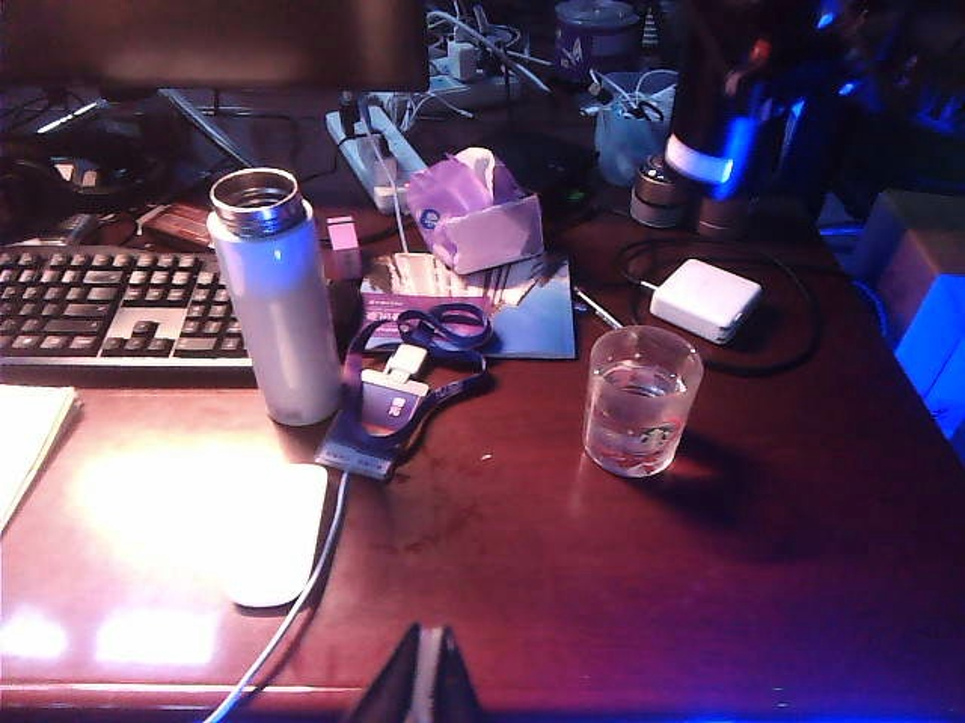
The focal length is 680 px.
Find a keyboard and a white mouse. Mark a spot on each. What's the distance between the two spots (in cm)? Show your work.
Keyboard: pixel (79, 305), depth ≈ 61.3 cm
White mouse: pixel (276, 505), depth ≈ 49.7 cm
Difference in the image plane ≈ 26.3 cm
Depth difference = 61.3 - 49.7 = 11.6 cm
Total distance = √(difference in the image plane² + depth difference²) = √(26.3² + 11.6²) = 28.7 cm
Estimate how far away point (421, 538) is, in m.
0.49
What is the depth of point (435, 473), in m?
0.53
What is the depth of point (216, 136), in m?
0.83
